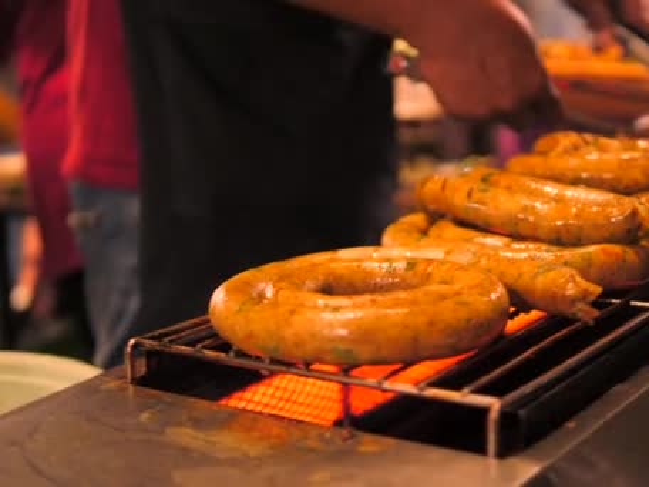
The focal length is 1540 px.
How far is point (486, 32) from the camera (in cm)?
140.1
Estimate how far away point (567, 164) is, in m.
1.159
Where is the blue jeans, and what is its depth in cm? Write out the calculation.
Location: (108, 264)
Opposite edges: (101, 187), (115, 365)
Apparent size = √((115 - 101)² + (365 - 187)²) = 179 px
Actual size ≈ 20.4 cm
Depth = focal length × actual size / apparent size = 1540 × 20.4 / 179 = 175.5 cm
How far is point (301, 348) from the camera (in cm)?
89.3
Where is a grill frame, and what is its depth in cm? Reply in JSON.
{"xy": [638, 301], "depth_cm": 107.3}
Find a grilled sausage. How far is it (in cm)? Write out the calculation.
Location: (360, 308)
Opposite edges: (209, 311), (505, 305)
Apparent size = √((505 - 209)² + (311 - 305)²) = 296 px
Actual size ≈ 17.5 cm
Depth = focal length × actual size / apparent size = 1540 × 17.5 / 296 = 91.0 cm
